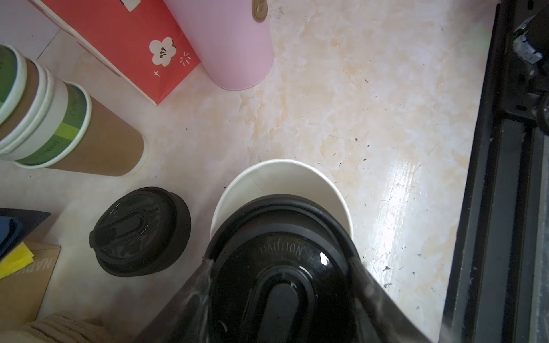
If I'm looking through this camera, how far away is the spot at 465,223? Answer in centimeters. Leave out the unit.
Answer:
20.0
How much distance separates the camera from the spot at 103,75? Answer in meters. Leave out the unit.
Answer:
0.321
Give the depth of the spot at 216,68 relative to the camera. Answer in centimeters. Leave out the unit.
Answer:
24.9
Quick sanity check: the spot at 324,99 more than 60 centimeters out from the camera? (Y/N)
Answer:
N
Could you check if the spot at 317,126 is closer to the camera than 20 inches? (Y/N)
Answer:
Y
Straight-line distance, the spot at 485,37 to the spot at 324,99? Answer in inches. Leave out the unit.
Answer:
8.9
